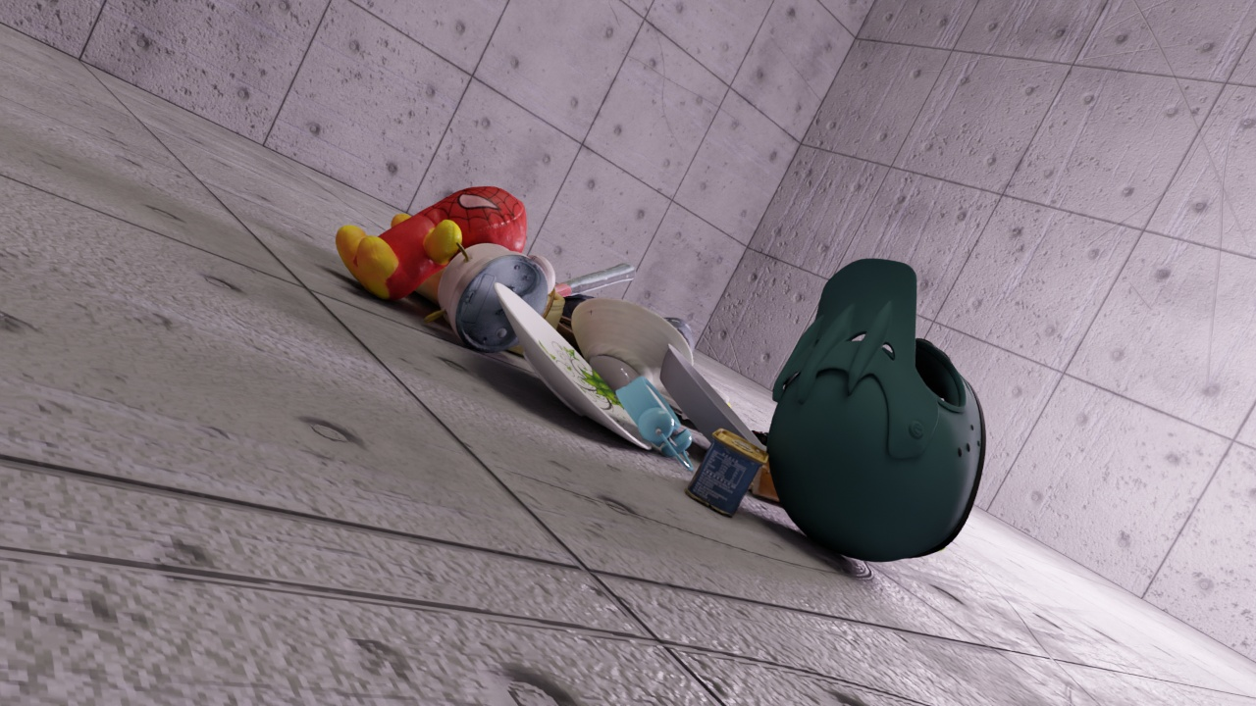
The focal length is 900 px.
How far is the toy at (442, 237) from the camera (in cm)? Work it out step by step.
Edge pixels: (345, 267), (525, 211)
Actual span ≈ 21.7 cm
Span in the image = √((525 - 345)² + (267 - 211)²) = 189 px
Distance = focal length × actual span / span in the image = 900 × 21.7 / 189 = 103.3 cm
